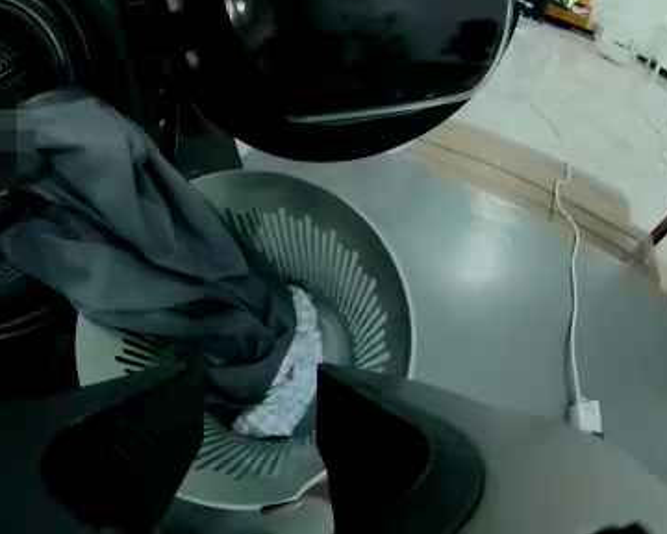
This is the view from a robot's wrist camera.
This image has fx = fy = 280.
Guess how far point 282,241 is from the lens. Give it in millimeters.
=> Maybe 430 millimeters.
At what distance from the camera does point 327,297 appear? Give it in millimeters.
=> Somewhere near 505 millimeters.
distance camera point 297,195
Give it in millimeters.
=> Maybe 336 millimeters.
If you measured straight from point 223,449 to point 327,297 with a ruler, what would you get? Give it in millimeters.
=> It's about 292 millimeters.
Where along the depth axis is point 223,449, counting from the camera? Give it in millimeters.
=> The camera is 308 millimeters from point 223,449.
